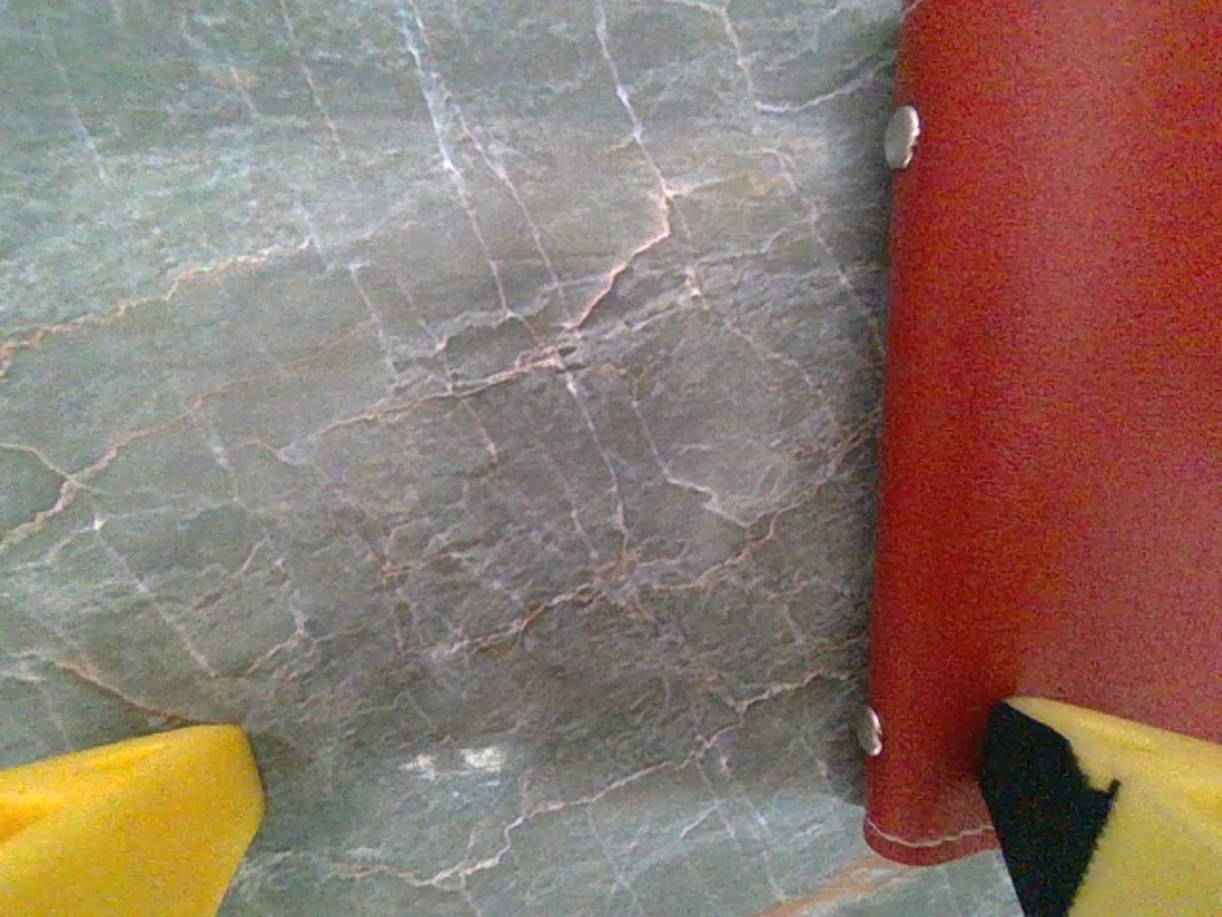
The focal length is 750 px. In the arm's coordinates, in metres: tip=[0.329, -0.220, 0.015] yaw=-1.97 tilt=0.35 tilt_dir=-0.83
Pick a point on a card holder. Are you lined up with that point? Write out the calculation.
Card holder: pixel (1051, 383)
Where the gripper would land: (606, 720)
Gap right in the image ≈ 0.050 m
Gap up in the image ≈ 0.043 m
Image right, in the arm's axes = (cos(yaw), sin(yaw)) = (cos(-1.97), sin(-1.97)) = (-0.389, -0.921)
Image up, in the arm's axes = (-sin(yaw), cos(yaw)) = (0.921, -0.389)
Move = gap right × image right + gap up × image up = 0.050 × (-0.389, -0.921) + 0.043 × (0.921, -0.389) = (0.020, -0.063) m
Target = tip + move = (0.329, -0.220) + (0.020, -0.063) = (0.349, -0.283) m
Length of the move = √(0.020² + (-0.063)²) = 0.066 m
Lined up (within 0.02 m)? 0.066 ≥ 0.02, so no
